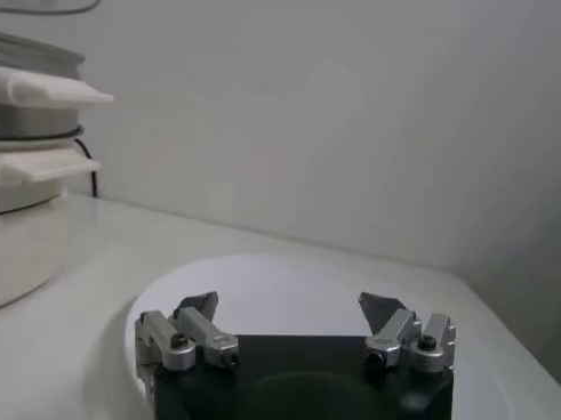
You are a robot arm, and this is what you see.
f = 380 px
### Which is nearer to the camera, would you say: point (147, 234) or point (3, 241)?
Point (3, 241).

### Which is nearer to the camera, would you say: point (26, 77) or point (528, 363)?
Point (26, 77).

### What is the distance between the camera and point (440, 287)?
0.553 m.

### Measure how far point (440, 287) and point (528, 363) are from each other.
0.163 m.

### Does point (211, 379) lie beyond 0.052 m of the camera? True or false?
True.

